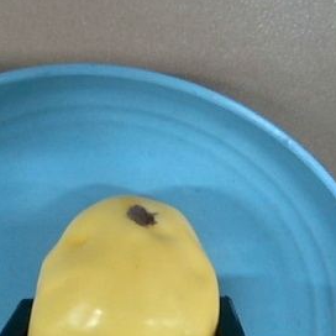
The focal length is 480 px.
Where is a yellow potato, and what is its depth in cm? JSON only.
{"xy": [122, 331], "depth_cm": 11.5}
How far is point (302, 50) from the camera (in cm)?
15.8
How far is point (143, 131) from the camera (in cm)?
15.6
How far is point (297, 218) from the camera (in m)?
0.16
